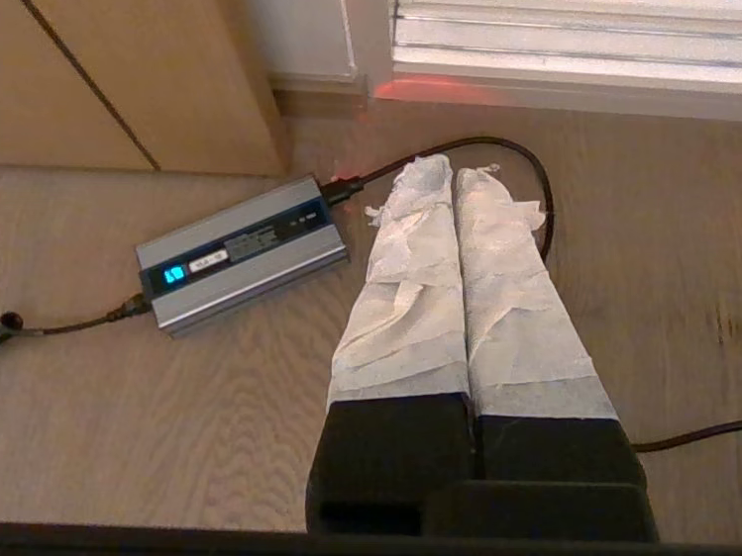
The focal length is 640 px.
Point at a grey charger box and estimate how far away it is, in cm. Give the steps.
Pixel: (213, 265)
Endpoints: (146, 296), (330, 215)
Size in the image = sqrt((330 - 146)^2 + (296 - 215)^2) = 201 px
Actual size: about 22.6 cm
Depth = focal length * actual size / size in the image = 640 * 22.6 / 201 = 72.0 cm
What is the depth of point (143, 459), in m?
0.70
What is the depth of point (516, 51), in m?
0.81
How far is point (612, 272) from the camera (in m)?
0.76
